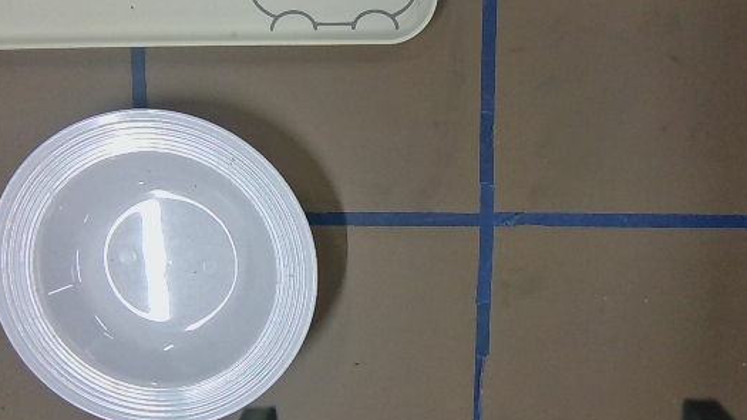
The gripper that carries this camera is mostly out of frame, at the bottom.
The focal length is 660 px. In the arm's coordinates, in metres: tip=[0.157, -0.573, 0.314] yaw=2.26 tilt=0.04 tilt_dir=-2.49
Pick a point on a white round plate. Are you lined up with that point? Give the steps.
White round plate: at (154, 258)
Going straight down, the gripper lands at: (444, 228)
Error right in the image ≈ -0.207 m
Error up in the image ≈ -0.017 m
Image right, in the arm's axes = (cos(yaw), sin(yaw)) = (cos(2.26), sin(2.26)) = (-0.636, 0.772)
Image up, in the arm's axes = (-sin(yaw), cos(yaw)) = (-0.772, -0.636)
Move = error right × image right + error up × image up = -0.207 × (-0.636, 0.772) + (-0.017) × (-0.772, -0.636) = (0.145, -0.149) m
Target = tip + move = (0.157, -0.573) + (0.145, -0.149) = (0.302, -0.722) m
Distance to move = √(0.145² + (-0.149)²) = 0.208 m
Lined up (within 0.02 m)? 0.208 ≥ 0.02, so no
